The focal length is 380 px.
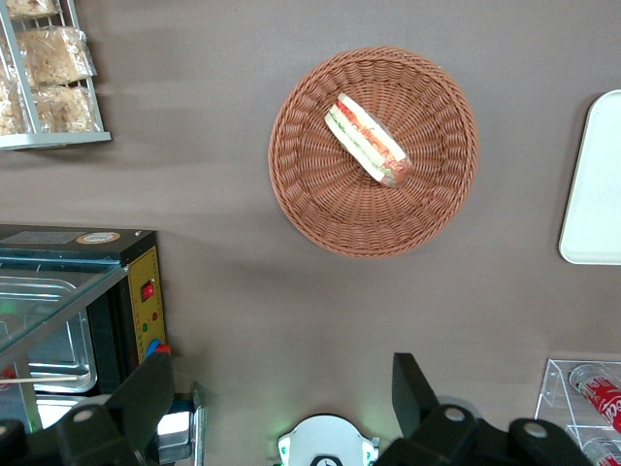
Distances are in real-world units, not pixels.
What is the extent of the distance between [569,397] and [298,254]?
1.821 ft

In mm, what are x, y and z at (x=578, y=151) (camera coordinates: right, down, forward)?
(405, -131, 570)

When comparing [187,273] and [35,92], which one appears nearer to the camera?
[35,92]

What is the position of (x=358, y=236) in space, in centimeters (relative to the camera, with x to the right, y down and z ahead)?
(7.1, -0.3, 59.4)

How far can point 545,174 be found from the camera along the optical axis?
58.2 centimetres

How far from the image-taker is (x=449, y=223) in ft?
2.01

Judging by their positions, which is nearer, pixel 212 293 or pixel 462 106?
pixel 462 106

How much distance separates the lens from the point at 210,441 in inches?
29.92

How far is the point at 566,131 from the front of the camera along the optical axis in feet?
1.85

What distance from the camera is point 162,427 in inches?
26.78

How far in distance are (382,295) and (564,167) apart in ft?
1.14

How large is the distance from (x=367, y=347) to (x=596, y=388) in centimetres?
38.2

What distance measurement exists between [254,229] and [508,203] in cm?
41.3

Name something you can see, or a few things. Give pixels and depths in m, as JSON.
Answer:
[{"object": "sandwich", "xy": [366, 140], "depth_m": 0.481}, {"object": "cream tray", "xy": [593, 184], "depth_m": 0.584}, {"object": "round reddish-brown wicker basket", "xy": [311, 195], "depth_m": 0.595}, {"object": "yellow panel", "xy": [146, 301], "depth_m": 0.596}]

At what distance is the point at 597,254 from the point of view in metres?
0.61

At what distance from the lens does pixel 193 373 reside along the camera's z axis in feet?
2.34

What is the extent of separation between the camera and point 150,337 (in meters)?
0.62

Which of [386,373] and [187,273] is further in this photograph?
[386,373]
